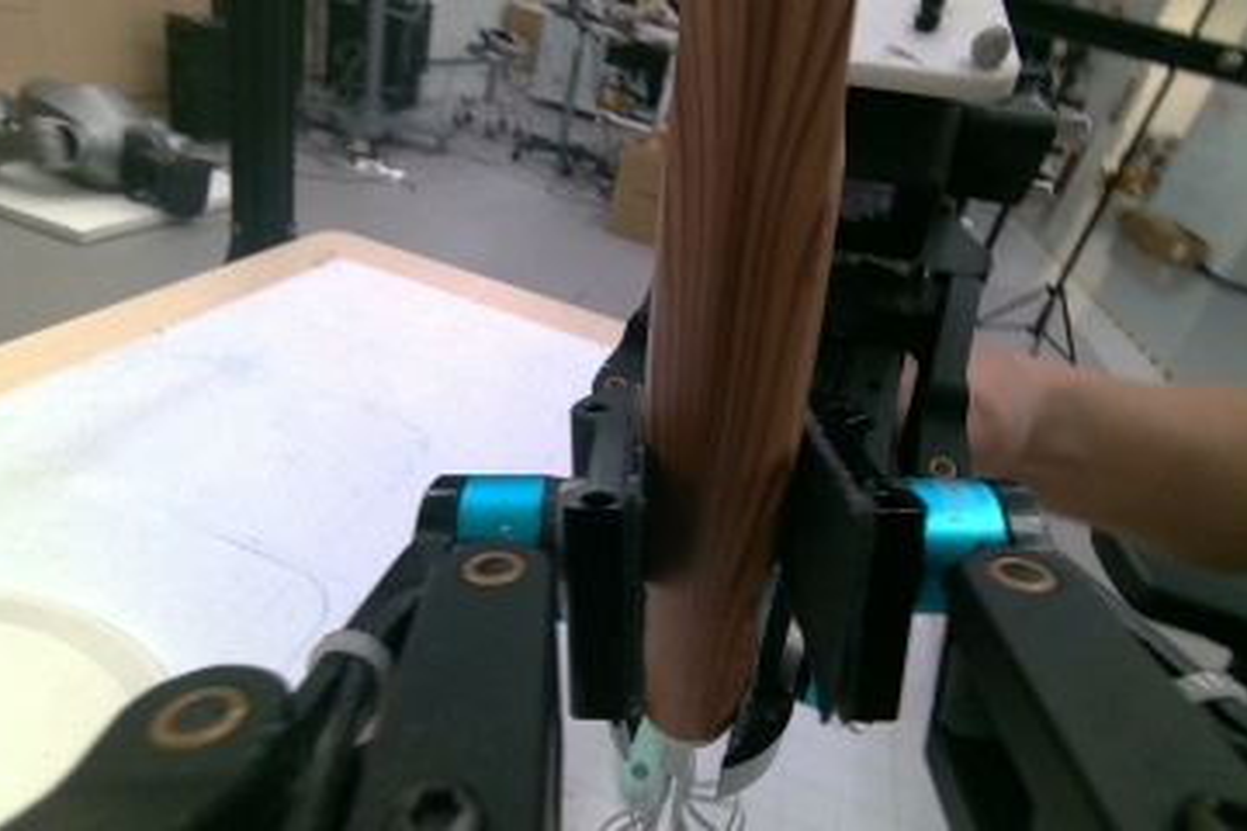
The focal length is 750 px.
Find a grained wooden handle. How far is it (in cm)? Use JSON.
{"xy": [753, 181], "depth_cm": 7.4}
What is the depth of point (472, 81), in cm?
438.3
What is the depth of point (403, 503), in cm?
39.1
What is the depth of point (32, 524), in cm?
32.2
